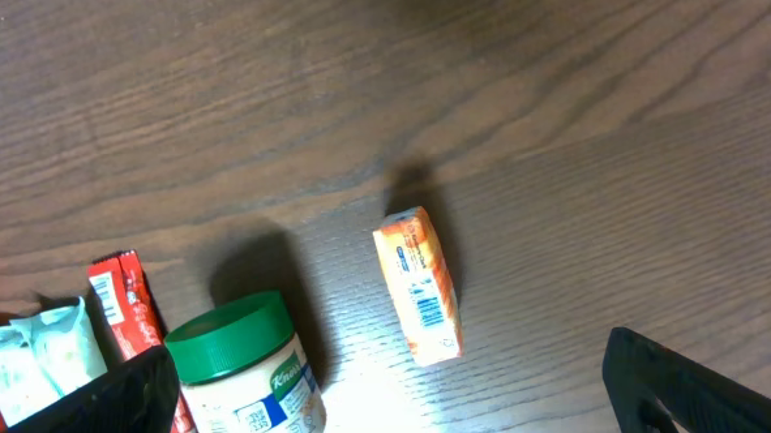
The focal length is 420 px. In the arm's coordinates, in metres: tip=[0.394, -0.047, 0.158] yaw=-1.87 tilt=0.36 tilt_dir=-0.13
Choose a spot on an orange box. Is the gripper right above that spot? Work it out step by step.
Orange box: pixel (411, 256)
Where the gripper would land: (394, 273)
Offset right in the image ≈ 0.007 m
Offset up in the image ≈ 0.010 m
Image right, in the arm's axes = (cos(yaw), sin(yaw)) = (cos(-1.87), sin(-1.87)) = (-0.295, -0.956)
Image up, in the arm's axes = (-sin(yaw), cos(yaw)) = (0.956, -0.295)
Move = offset right × image right + offset up × image up = 0.007 × (-0.295, -0.956) + 0.010 × (0.956, -0.295) = (0.007, -0.010) m
Goal = tip + move = (0.394, -0.047) + (0.007, -0.010) = (0.401, -0.057) m
Length of the move = √(0.007² + (-0.010)²) = 0.012 m
Lined up (within 0.02 m)? 0.012 < 0.02, so yes
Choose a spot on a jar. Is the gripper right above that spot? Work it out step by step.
Jar: pixel (248, 385)
Where the gripper would land: (394, 273)
Offset right in the image ≈ -0.072 m
Offset up in the image ≈ -0.056 m
Image right, in the arm's axes = (cos(yaw), sin(yaw)) = (cos(-1.87), sin(-1.87)) = (-0.295, -0.956)
Image up, in the arm's axes = (-sin(yaw), cos(yaw)) = (0.956, -0.295)
Move = offset right × image right + offset up × image up = -0.072 × (-0.295, -0.956) + (-0.056) × (0.956, -0.295) = (-0.032, 0.085) m
Goal = tip + move = (0.394, -0.047) + (-0.032, 0.085) = (0.362, 0.038) m
Length of the move = √((-0.032)² + 0.085²) = 0.091 m
Lined up (within 0.02 m)? 0.091 ≥ 0.02, so no
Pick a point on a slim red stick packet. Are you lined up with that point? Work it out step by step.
Slim red stick packet: pixel (115, 273)
Where the gripper would land: (394, 273)
Offset right in the image ≈ -0.180 m
Offset up in the image ≈ -0.013 m
Image right, in the arm's axes = (cos(yaw), sin(yaw)) = (cos(-1.87), sin(-1.87)) = (-0.295, -0.956)
Image up, in the arm's axes = (-sin(yaw), cos(yaw)) = (0.956, -0.295)
Move = offset right × image right + offset up × image up = -0.180 × (-0.295, -0.956) + (-0.013) × (0.956, -0.295) = (0.041, 0.176) m
Goal = tip + move = (0.394, -0.047) + (0.041, 0.176) = (0.435, 0.129) m
Length of the move = √(0.041² + 0.176²) = 0.181 m
Lined up (within 0.02 m)? 0.181 ≥ 0.02, so no
